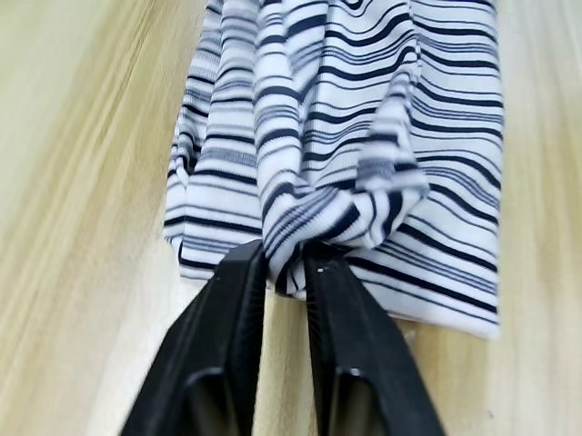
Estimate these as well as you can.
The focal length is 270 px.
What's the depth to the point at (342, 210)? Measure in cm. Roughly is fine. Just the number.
8
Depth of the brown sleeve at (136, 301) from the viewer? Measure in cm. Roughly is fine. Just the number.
not in the image
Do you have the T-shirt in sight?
yes
